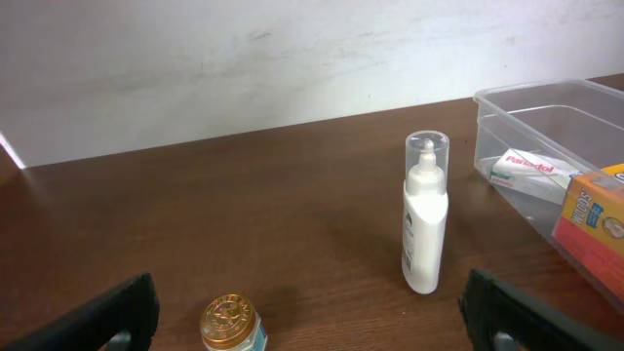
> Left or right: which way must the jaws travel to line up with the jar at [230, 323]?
Left, I think.
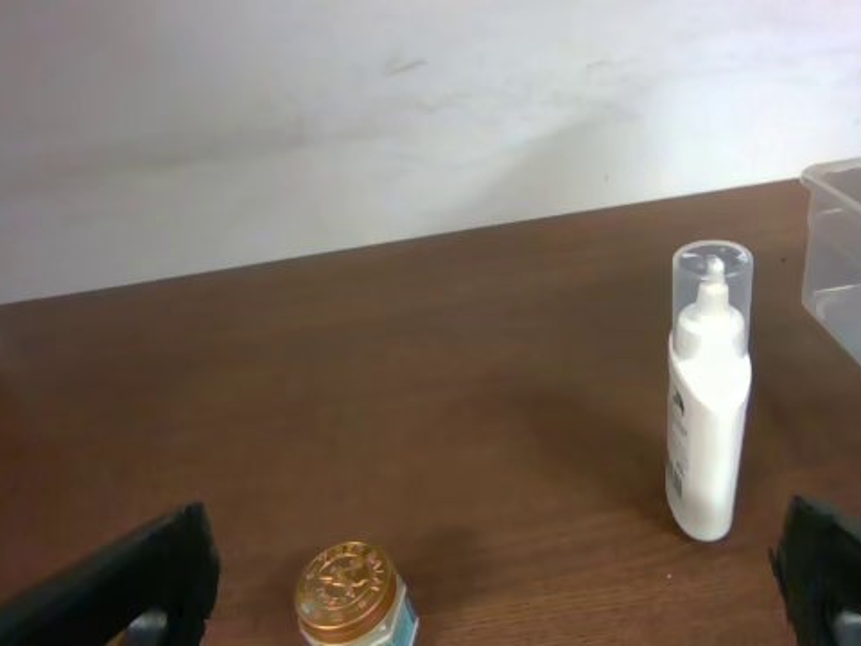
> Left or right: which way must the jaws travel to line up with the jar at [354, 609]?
Left, I think.
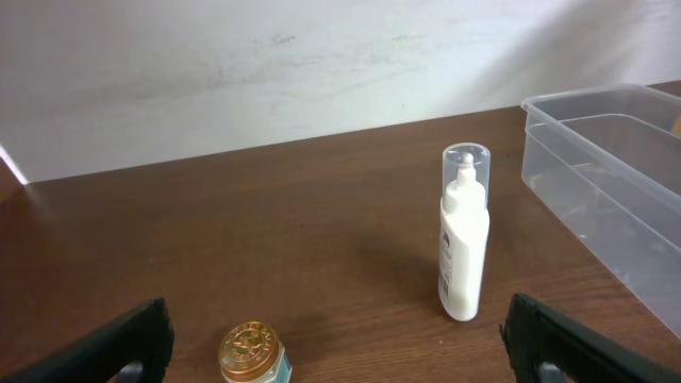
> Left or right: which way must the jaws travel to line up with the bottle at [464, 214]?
Right, I think.
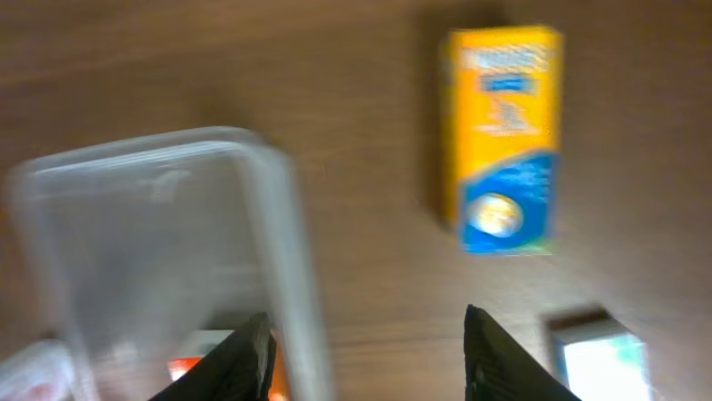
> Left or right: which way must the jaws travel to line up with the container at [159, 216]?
Left, I think.
